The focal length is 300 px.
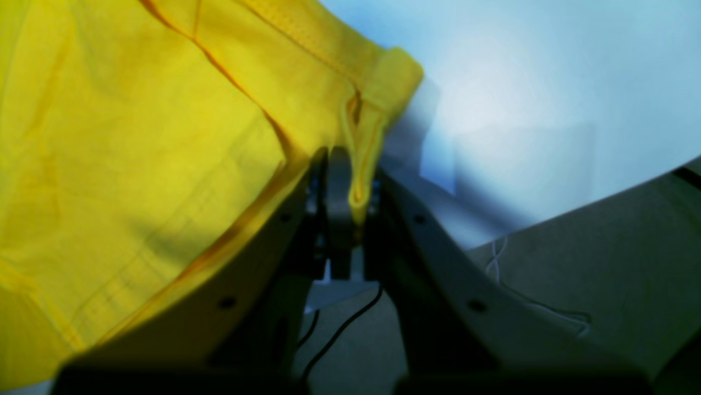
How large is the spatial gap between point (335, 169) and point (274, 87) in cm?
5.1

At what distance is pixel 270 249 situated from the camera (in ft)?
0.24

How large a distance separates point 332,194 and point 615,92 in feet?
0.36

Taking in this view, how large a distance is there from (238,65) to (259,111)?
0.79 inches

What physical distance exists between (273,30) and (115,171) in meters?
0.10

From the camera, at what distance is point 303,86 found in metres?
0.12

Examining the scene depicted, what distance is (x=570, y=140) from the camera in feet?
0.38

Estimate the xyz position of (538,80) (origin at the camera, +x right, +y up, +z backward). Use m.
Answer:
(0.070, 0.043, -0.111)

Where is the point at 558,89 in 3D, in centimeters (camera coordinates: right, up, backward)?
(7.7, 4.0, -11.1)

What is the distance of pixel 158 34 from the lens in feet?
0.40

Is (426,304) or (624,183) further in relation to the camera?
(624,183)

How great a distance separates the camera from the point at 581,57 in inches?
4.17

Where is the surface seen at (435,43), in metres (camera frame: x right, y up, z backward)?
(0.032, 0.058, -0.114)

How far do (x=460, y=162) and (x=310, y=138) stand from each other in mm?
64

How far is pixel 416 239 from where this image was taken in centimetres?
7.4

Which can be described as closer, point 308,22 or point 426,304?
point 426,304

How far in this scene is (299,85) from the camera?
12.0 cm

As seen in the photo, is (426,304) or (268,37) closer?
(426,304)

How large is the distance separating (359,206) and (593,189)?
10.0cm

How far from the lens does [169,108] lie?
0.13 metres

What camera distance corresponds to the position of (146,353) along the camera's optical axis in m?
0.05
